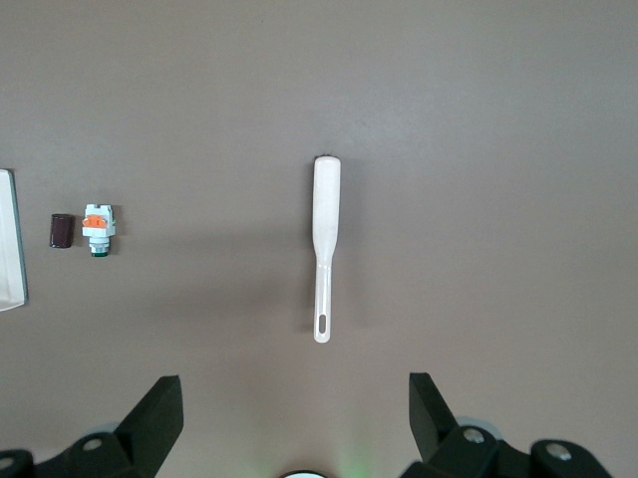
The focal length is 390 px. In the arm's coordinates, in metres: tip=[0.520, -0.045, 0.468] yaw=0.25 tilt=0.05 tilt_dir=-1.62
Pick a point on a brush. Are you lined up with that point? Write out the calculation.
Brush: at (325, 234)
Going straight down, the gripper lands at: (315, 233)
Offset right in the picture ≈ 0.015 m
Offset up in the picture ≈ -0.001 m
Picture right, in the arm's axes = (cos(yaw), sin(yaw)) = (cos(0.25), sin(0.25)) = (0.969, 0.247)
Picture up, in the arm's axes = (-sin(yaw), cos(yaw)) = (-0.247, 0.969)
Move = offset right · picture right + offset up · picture up = 0.015 · (0.969, 0.247) + (-0.001) · (-0.247, 0.969) = (0.015, 0.003) m
Target = tip + move = (0.520, -0.045) + (0.015, 0.003) = (0.535, -0.042) m
Length of the move = √(0.015² + 0.003²) = 0.015 m
Lined up (within 0.02 m)? 0.015 < 0.02, so yes
